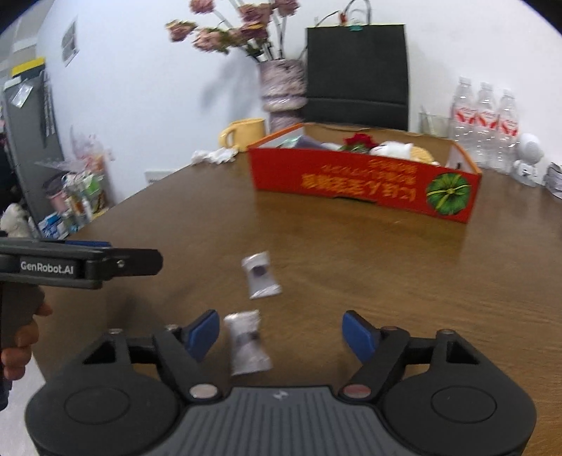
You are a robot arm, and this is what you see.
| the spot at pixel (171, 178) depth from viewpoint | 0.532 meters |
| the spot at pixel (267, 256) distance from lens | 0.263 meters |
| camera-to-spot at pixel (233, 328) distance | 0.184 meters |
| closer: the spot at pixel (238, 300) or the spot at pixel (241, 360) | the spot at pixel (241, 360) |
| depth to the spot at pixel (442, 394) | 0.048 meters |
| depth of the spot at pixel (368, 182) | 0.319 meters |
